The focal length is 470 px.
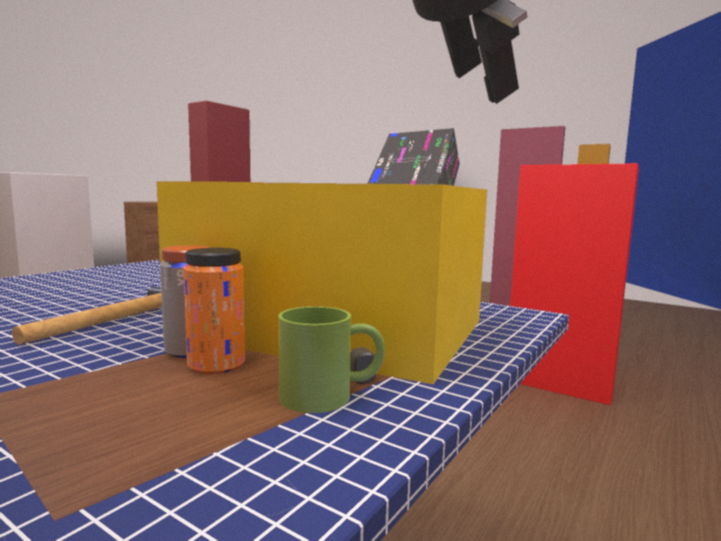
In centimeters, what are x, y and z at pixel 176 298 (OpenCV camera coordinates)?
(-22.4, 3.5, 57.6)

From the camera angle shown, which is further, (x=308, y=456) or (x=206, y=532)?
(x=308, y=456)

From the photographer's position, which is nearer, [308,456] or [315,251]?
[308,456]

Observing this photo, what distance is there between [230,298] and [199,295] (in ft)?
0.108

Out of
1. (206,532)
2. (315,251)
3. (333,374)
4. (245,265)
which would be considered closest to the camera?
(206,532)

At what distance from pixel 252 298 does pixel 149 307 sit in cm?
29.8

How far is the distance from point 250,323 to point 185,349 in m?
0.085

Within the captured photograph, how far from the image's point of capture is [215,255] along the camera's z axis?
1.708 feet

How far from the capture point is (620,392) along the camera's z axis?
224.6cm

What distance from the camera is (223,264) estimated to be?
527mm

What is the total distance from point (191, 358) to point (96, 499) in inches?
8.95

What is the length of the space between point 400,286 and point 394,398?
121 mm

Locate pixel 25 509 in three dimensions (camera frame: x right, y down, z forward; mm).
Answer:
(-219, 157, 310)

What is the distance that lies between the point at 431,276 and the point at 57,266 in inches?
93.66

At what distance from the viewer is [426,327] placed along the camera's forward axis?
1.719 ft

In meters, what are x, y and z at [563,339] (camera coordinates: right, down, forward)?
(0.934, 0.317, 2.177)

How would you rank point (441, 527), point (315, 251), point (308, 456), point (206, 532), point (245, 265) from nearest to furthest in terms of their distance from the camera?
point (206, 532) < point (308, 456) < point (315, 251) < point (245, 265) < point (441, 527)

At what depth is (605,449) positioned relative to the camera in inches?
68.27

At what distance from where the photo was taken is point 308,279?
576 mm

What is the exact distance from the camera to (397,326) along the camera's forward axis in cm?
53.7

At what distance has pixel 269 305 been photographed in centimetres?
60.4

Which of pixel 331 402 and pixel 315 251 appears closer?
pixel 331 402

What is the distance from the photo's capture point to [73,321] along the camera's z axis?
686 millimetres
